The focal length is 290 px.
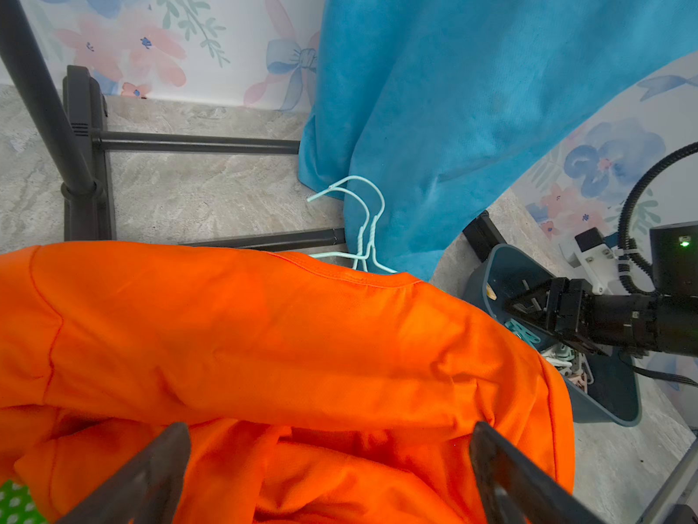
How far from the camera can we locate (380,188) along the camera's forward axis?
0.354m

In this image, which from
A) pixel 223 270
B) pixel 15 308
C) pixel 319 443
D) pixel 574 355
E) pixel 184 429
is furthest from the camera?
pixel 574 355

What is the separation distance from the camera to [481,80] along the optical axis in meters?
0.254

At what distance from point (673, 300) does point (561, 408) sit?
17.0cm

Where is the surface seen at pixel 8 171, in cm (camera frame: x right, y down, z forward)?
(-36.1, -9.0, 28.8)

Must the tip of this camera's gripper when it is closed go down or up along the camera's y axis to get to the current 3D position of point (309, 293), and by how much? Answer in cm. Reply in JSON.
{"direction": "up", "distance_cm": 2.8}

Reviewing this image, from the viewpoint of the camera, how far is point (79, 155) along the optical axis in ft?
0.811

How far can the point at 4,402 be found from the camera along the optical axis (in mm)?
136

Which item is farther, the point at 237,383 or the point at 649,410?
the point at 649,410

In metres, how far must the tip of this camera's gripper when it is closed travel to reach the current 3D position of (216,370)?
0.110

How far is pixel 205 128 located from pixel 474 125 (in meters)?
0.372

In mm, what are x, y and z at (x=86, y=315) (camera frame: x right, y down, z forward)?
(-143, 28, 150)

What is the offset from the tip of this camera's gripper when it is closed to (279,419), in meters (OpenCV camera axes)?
(-0.039, 0.044, 0.092)

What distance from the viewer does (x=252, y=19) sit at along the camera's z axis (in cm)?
42.5

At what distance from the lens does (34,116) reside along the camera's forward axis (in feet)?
0.675

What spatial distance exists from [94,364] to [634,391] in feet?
1.934

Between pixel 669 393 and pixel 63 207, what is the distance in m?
0.992

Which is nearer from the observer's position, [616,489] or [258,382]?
[258,382]

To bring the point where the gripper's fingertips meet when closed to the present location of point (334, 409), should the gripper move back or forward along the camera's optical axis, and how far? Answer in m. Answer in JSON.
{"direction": "forward", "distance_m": 0.102}

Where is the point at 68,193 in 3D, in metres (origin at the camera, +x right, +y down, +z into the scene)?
(-0.270, -0.062, 0.264)

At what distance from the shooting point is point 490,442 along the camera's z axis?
8.5 centimetres

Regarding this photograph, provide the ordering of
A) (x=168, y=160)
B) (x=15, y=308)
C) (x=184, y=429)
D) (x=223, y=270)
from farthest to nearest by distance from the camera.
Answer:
1. (x=168, y=160)
2. (x=223, y=270)
3. (x=15, y=308)
4. (x=184, y=429)

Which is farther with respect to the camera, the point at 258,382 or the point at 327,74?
the point at 327,74

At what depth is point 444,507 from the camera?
9.38 inches

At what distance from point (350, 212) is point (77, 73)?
0.367m

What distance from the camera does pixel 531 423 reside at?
0.817 ft

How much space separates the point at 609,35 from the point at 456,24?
12.1 cm
